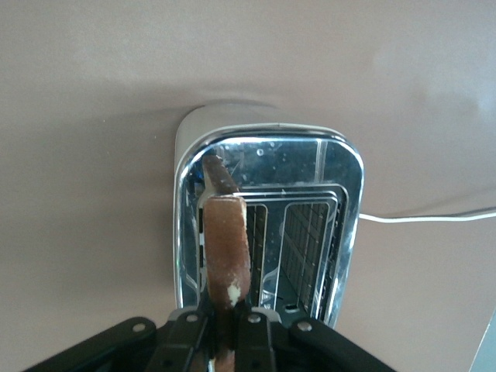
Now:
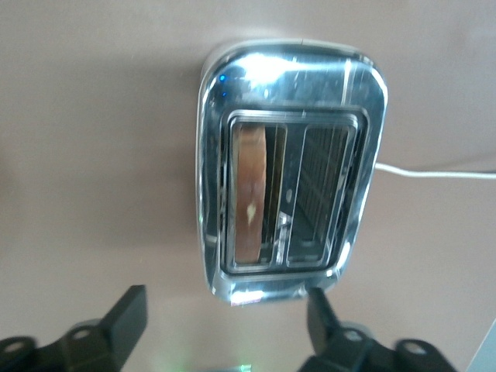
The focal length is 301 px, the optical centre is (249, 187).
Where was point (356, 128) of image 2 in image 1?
[335, 201]
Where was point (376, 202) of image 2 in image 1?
[355, 249]
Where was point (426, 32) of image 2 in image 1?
[391, 91]
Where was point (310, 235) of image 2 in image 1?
[294, 300]
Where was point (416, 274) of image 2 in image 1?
[398, 316]
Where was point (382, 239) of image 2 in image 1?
[363, 284]
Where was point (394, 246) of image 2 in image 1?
[375, 290]
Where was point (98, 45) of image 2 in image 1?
[68, 111]
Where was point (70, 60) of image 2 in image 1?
[37, 126]
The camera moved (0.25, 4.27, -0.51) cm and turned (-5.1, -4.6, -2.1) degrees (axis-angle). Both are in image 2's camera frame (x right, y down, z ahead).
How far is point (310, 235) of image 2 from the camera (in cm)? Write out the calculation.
Same point in image 1: (294, 300)
Lens distortion: small
Corrected for the turn = (294, 300) rotated by (5.1, 4.6, 2.1) degrees = (314, 274)
Disparity in y = 274 - 235 = 39 px
Pixels from centre = 274 - 187 = 87 px
Depth = (focal length * move down - pixels from centre * move ahead) / disparity = (301 * 4.27 - 87 * (-0.51)) / 39 = (1285.27 - (-44.37)) / 39 = 1329.64 / 39 = 34.1 cm
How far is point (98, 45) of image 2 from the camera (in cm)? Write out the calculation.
Same point in image 1: (68, 111)
Lens distortion: small
Corrected for the turn = (68, 111) rotated by (5.1, 4.6, 2.1) degrees = (98, 80)
Disparity in y = 80 - 45 = 35 px
Pixels from centre = 80 - 187 = -107 px
Depth = (focal length * move down - pixels from centre * move ahead) / disparity = (301 * 4.27 - (-107) * (-0.51)) / 35 = (1285.27 - 54.57) / 35 = 1230.7 / 35 = 35.2 cm
